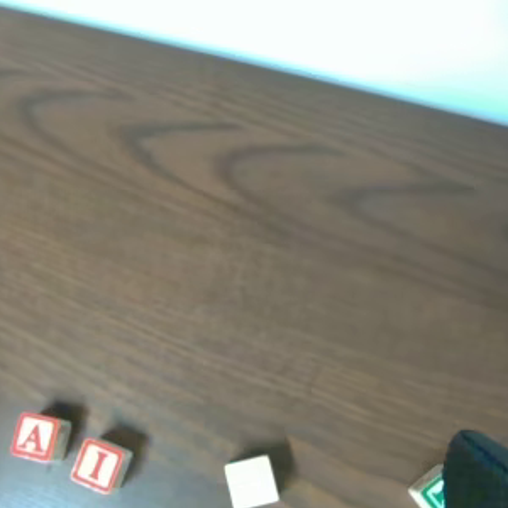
Going straight from the block at (249, 474) to the cube at (104, 458) covers ten centimetres.
The cube at (104, 458) is approximately four centimetres in width.
The block at (249, 474) is approximately three centimetres in width.
